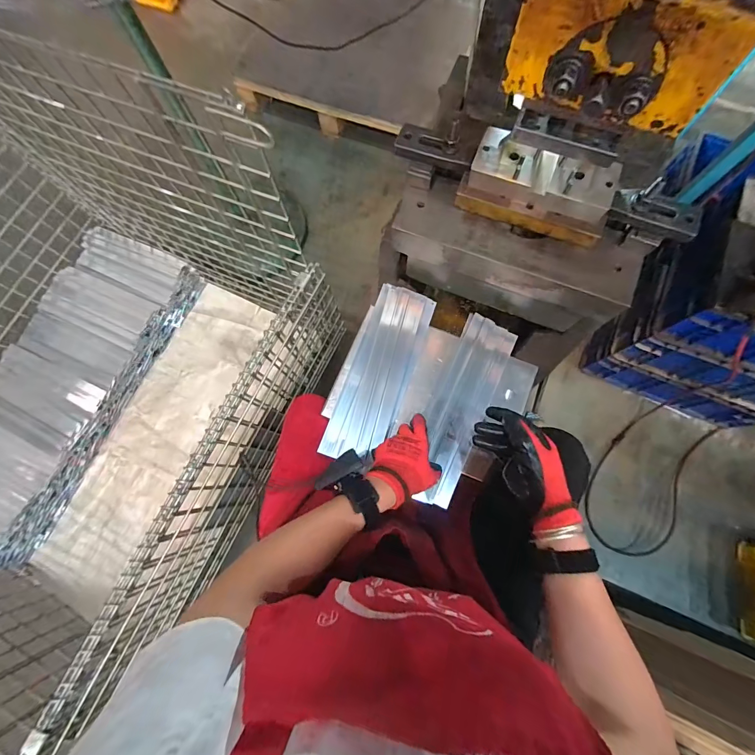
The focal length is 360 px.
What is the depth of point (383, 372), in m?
0.620
